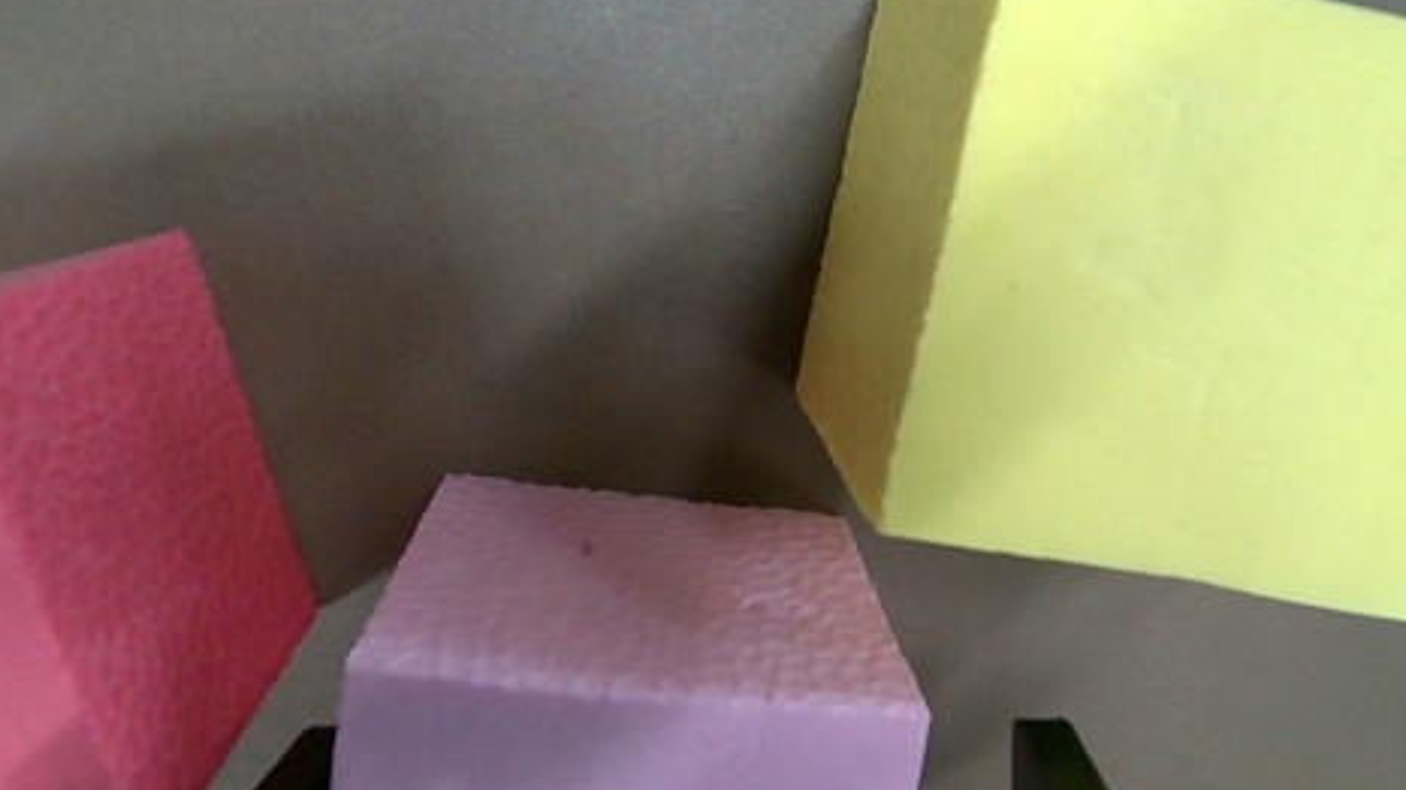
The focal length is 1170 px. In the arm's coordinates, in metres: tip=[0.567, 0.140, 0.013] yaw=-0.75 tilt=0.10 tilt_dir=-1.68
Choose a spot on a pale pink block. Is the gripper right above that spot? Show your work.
Pale pink block: at (635, 719)
Where the gripper would land: (690, 749)
Error right in the image: about -0.005 m
Error up in the image: about 0.028 m
Image right, in the arm's axes = (cos(yaw), sin(yaw)) = (cos(-0.75), sin(-0.75)) = (0.732, -0.682)
Image up, in the arm's axes = (-sin(yaw), cos(yaw)) = (0.682, 0.732)
Move = error right * image right + error up * image up = -0.005 * (0.732, -0.682) + 0.028 * (0.682, 0.732) = (0.015, 0.024) m
Goal = tip + move = (0.567, 0.140) + (0.015, 0.024) = (0.582, 0.164) m
Length of the move = sqrt(0.015^2 + 0.024^2) = 0.028 m
Lined up (within 0.02 m)? 0.028 >= 0.02, so no
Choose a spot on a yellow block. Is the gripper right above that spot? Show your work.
Yellow block: at (1187, 242)
Where the gripper would land: (690, 749)
Error right in the image: about 0.049 m
Error up in the image: about 0.076 m
Image right, in the arm's axes = (cos(yaw), sin(yaw)) = (cos(-0.75), sin(-0.75)) = (0.732, -0.682)
Image up, in the arm's axes = (-sin(yaw), cos(yaw)) = (0.682, 0.732)
Move = error right * image right + error up * image up = 0.049 * (0.732, -0.682) + 0.076 * (0.682, 0.732) = (0.088, 0.022) m
Goal = tip + move = (0.567, 0.140) + (0.088, 0.022) = (0.655, 0.162) m
Length of the move = sqrt(0.088^2 + 0.022^2) = 0.091 m
Lined up (within 0.02 m)? 0.091 >= 0.02, so no
